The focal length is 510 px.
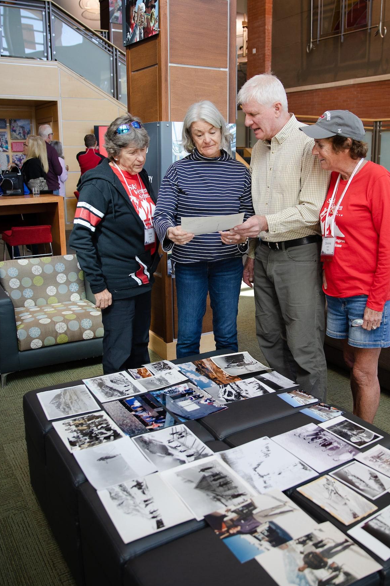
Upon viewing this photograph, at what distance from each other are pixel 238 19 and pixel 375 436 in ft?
52.0

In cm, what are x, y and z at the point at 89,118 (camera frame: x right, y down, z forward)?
(-198, -327, 964)

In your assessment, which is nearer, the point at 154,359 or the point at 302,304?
the point at 302,304

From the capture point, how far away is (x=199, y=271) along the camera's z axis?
2627mm

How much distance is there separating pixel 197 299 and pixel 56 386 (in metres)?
0.83

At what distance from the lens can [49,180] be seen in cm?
680

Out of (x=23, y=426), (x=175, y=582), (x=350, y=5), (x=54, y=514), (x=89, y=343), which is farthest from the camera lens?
(x=350, y=5)

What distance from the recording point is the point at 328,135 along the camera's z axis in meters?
1.99

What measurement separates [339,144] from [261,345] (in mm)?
1113

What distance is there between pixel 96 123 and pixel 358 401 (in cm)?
863

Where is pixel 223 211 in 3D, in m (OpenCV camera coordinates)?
(0.14, -0.40, 2.49)

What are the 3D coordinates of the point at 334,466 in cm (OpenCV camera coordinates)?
(44, 54, 161)

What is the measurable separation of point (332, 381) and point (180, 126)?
2034 mm

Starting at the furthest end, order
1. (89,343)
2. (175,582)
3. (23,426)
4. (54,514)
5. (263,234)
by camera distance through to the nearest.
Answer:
(89,343) → (23,426) → (263,234) → (54,514) → (175,582)

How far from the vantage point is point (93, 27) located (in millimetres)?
14990

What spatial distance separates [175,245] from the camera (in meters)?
2.57

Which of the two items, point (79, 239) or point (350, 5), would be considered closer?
point (79, 239)

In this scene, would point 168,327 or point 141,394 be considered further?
point 168,327

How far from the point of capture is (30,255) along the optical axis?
6786 millimetres

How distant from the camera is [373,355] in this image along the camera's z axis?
90.2 inches

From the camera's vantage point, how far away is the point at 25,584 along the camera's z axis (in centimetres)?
191

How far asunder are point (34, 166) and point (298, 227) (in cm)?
474

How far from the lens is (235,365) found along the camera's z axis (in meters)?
2.41
